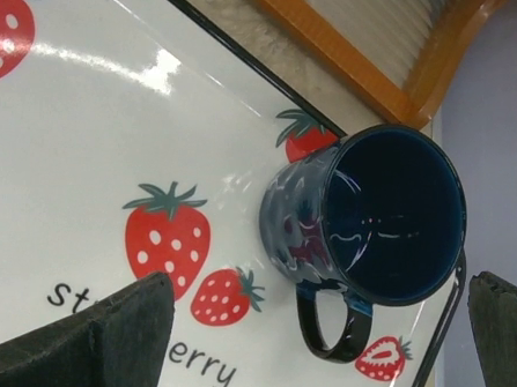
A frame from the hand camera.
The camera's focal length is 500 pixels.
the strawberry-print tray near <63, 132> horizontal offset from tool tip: Left 129 mm.
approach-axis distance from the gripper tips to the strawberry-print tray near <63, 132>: 110 mm.
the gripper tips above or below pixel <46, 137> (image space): Below.
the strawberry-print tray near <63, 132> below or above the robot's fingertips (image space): Above.
